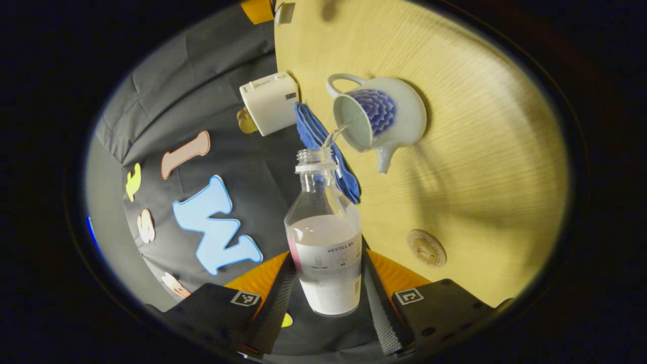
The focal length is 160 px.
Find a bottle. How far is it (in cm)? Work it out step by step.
Position in the image: (322, 218)
Endpoints: (287, 238), (360, 227)
Apparent span = sqrt((360 - 287)^2 + (238 - 227)^2) = 74 px
True span: about 5.1 cm
Depth = focal length * true span / apparent span = 160 * 5.1 / 74 = 11.0 cm
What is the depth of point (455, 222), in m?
0.141
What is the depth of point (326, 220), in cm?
10.1
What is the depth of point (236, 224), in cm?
46.3
